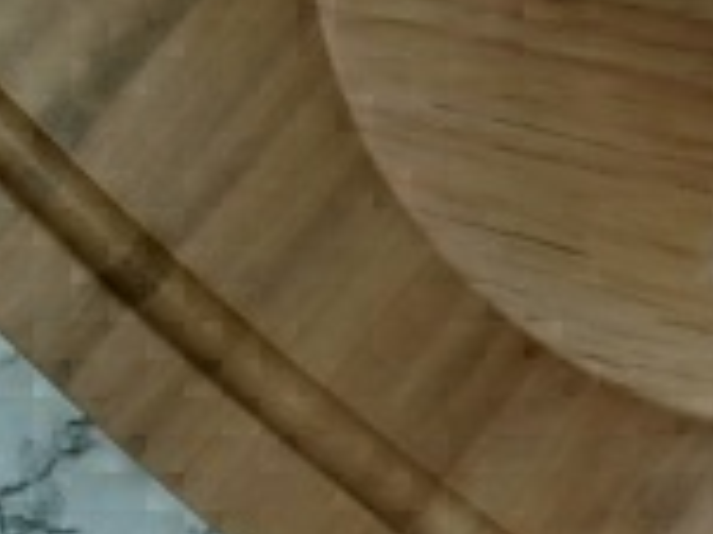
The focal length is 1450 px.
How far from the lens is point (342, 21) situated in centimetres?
19.0

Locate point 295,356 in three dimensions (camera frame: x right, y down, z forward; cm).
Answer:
(-0.9, 1.3, 21.1)

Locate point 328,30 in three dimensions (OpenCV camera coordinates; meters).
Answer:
(-0.004, -0.031, 0.191)

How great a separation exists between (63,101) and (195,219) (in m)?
0.027

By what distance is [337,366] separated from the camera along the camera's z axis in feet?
0.688

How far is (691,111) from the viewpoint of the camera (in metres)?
0.180

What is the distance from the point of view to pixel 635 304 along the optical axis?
18.0 centimetres

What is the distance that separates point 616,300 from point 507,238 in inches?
0.62

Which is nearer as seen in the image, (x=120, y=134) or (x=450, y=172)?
(x=450, y=172)

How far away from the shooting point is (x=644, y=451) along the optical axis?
0.655 feet

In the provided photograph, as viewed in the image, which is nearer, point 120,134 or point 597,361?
point 597,361

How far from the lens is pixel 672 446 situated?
0.652 feet

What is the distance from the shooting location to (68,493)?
234 mm

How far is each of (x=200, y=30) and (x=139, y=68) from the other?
0.011m

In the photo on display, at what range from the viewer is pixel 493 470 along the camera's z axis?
0.669ft

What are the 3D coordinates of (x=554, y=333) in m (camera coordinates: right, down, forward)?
(0.025, 0.008, 0.183)

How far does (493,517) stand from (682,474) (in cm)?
2.7

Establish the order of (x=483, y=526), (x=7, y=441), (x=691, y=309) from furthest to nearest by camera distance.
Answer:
(x=7, y=441) → (x=483, y=526) → (x=691, y=309)

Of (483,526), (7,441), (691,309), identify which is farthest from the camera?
(7,441)

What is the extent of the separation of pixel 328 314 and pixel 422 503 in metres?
0.030

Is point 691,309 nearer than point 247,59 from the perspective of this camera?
Yes

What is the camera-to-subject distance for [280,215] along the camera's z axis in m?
0.213
